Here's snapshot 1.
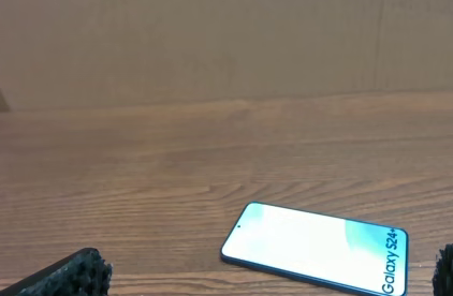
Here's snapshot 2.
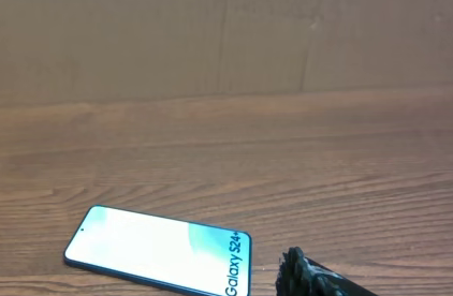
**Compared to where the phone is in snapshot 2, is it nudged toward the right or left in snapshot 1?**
Right.

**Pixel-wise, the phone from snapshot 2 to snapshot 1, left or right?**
Right.

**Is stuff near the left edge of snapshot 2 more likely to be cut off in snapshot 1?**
No.

